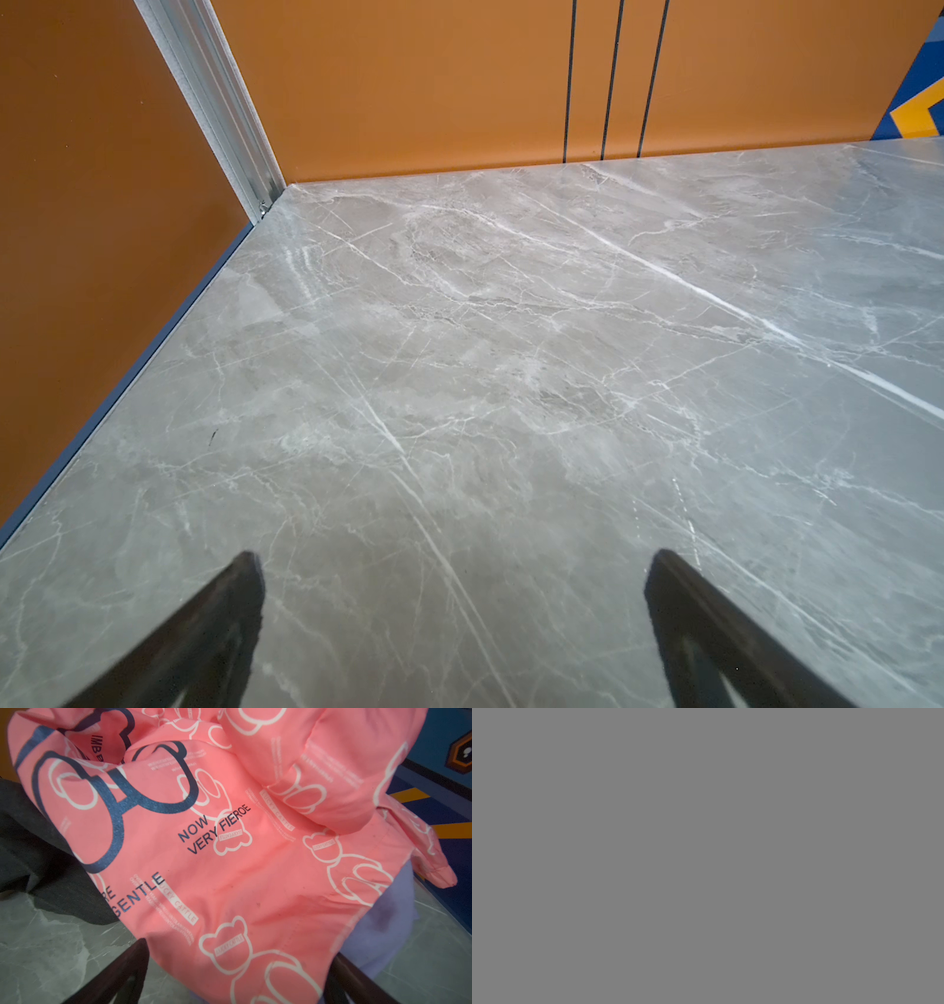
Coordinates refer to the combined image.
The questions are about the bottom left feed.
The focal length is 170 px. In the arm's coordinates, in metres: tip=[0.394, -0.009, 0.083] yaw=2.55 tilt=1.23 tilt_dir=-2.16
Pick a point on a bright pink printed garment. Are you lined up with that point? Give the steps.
Bright pink printed garment: at (229, 836)
Where the gripper would land if lowered straight down: (229, 946)
Error right in the picture ~ 0.001 m
Error up in the picture ~ 0.063 m
Picture right, in the arm's axes = (cos(yaw), sin(yaw)) = (cos(2.55), sin(2.55)) = (-0.830, 0.558)
Picture up, in the arm's axes = (-sin(yaw), cos(yaw)) = (-0.558, -0.830)
Move = error right * picture right + error up * picture up = 0.001 * (-0.830, 0.558) + 0.063 * (-0.558, -0.830) = (-0.036, -0.052) m
Target = tip + move = (0.394, -0.009) + (-0.036, -0.052) = (0.358, -0.061) m
Length of the move = sqrt((-0.036)**2 + (-0.052)**2) = 0.063 m
Lined up (within 0.02 m)? 0.063 >= 0.02, so no
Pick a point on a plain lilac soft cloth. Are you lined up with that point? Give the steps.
Plain lilac soft cloth: at (378, 920)
Where the gripper would land if lowered straight down: (229, 946)
Error right in the picture ~ 0.106 m
Error up in the picture ~ 0.018 m
Picture right, in the arm's axes = (cos(yaw), sin(yaw)) = (cos(2.55), sin(2.55)) = (-0.830, 0.558)
Picture up, in the arm's axes = (-sin(yaw), cos(yaw)) = (-0.558, -0.830)
Move = error right * picture right + error up * picture up = 0.106 * (-0.830, 0.558) + 0.018 * (-0.558, -0.830) = (-0.098, 0.044) m
Target = tip + move = (0.394, -0.009) + (-0.098, 0.044) = (0.296, 0.035) m
Length of the move = sqrt((-0.098)**2 + 0.044**2) = 0.107 m
Lined up (within 0.02 m)? 0.107 >= 0.02, so no
